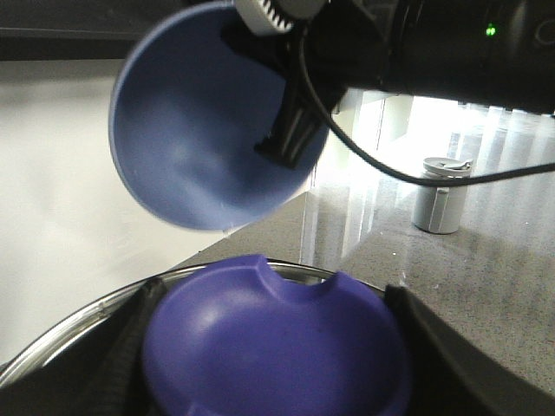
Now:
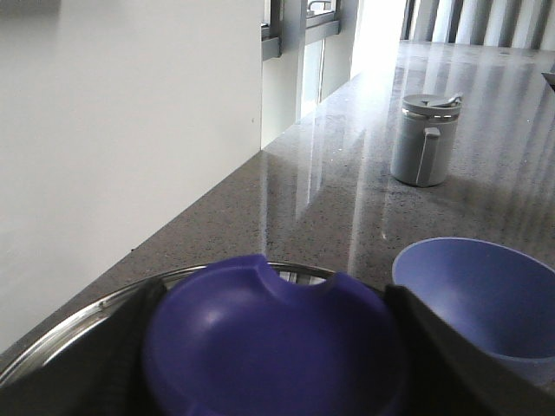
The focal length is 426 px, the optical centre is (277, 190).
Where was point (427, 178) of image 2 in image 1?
[437, 226]
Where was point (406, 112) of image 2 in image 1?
[425, 171]
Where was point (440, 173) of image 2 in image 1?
[451, 224]
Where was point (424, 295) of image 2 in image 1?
hidden
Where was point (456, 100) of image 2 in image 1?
[467, 165]
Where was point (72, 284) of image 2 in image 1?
[159, 266]
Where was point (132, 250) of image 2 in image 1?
[199, 251]
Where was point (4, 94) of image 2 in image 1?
hidden
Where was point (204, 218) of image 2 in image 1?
[253, 237]
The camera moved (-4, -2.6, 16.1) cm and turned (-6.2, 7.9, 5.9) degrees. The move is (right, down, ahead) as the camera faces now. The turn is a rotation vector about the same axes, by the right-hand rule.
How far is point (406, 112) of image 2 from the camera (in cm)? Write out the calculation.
Match in image 1: (425, 171)
Lens distortion: small
Corrected for the turn = (425, 171) rotated by (6.2, -7.9, -5.9) degrees = (358, 114)
Shift in x = 358 - 406 = -48 px
Pixels from centre = 358 - 277 = 81 px
Depth = (focal length * move right - pixels from centre * move ahead) / shift = (426 * (-4) - 81 * 16.1) / (-48) = (-1704 - 1304.1) / (-48) = -3008.1 / (-48) = 62.7 cm
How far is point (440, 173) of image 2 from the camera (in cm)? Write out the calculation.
Match in image 1: (451, 224)
Lens distortion: small
Corrected for the turn = (451, 224) rotated by (6.2, -7.9, -5.9) degrees = (386, 163)
Shift in x = 386 - 440 = -54 px
Pixels from centre = 386 - 277 = 109 px
Depth = (focal length * move right - pixels from centre * move ahead) / shift = (426 * (-4) - 109 * 16.1) / (-54) = (-1704 - 1754.9) / (-54) = -3458.9 / (-54) = 64.1 cm
